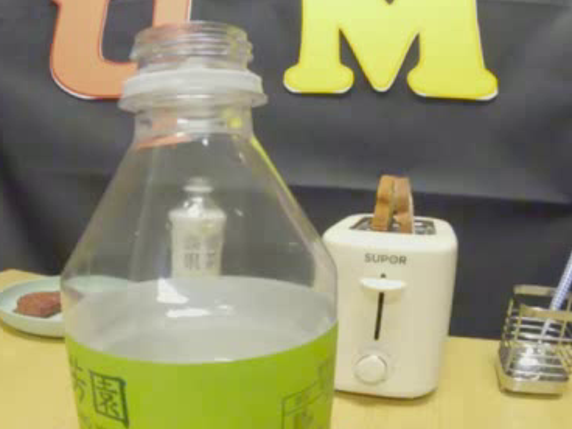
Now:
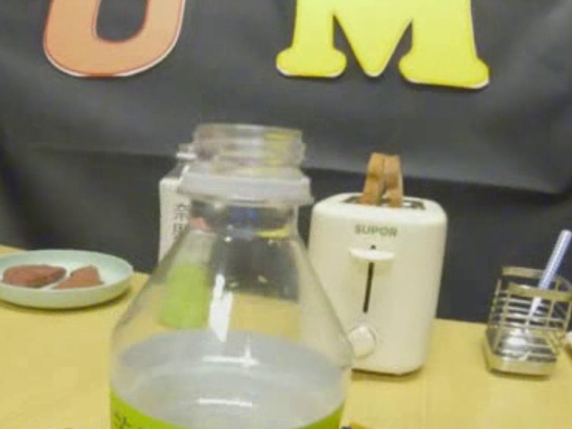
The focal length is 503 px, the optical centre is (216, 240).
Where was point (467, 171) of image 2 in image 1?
[477, 185]
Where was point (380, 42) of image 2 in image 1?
[387, 56]
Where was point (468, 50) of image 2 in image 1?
[476, 61]
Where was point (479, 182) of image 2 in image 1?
[490, 196]
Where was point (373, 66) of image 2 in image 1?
[381, 80]
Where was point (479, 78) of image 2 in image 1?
[488, 89]
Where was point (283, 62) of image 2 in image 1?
[291, 79]
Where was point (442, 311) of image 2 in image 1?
[453, 331]
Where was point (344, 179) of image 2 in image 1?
[355, 198]
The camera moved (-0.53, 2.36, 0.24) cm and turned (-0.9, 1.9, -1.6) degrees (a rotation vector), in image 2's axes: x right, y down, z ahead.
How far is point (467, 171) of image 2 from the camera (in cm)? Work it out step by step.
In image 1: (477, 185)
Lens distortion: too large to triangulate
Depth by eye ~ 62.8 cm
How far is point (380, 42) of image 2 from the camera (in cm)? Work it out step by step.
In image 1: (387, 56)
Lens distortion: too large to triangulate
Depth by eye ~ 65.6 cm
